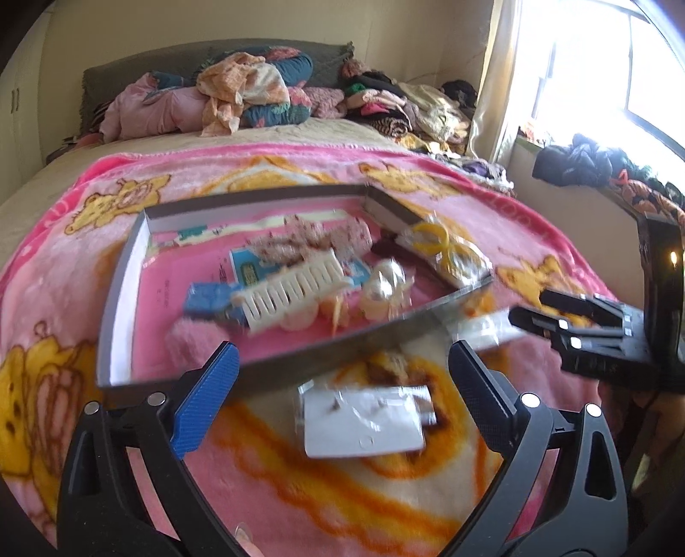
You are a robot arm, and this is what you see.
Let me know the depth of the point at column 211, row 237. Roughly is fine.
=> roughly 26cm
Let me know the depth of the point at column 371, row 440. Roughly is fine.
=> roughly 12cm
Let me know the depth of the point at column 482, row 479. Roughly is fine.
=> roughly 11cm
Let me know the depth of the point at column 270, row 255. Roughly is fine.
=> roughly 22cm
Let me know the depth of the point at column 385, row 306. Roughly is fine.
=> roughly 18cm
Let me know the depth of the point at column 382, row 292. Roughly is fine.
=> roughly 19cm
